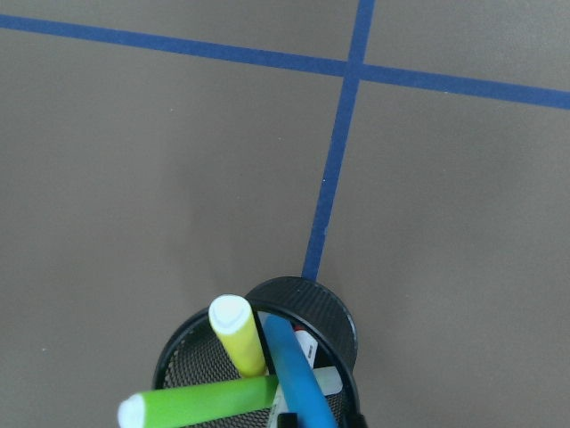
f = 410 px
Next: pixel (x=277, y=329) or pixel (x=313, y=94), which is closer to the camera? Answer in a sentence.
Pixel (x=277, y=329) is the nearer one.

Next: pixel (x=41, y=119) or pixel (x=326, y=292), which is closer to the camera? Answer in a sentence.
Pixel (x=326, y=292) is the nearer one.

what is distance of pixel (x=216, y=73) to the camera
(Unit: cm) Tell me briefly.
27.8 cm, roughly.

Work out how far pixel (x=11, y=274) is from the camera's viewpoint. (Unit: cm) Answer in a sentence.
It's roughly 31.1 cm from the lens.

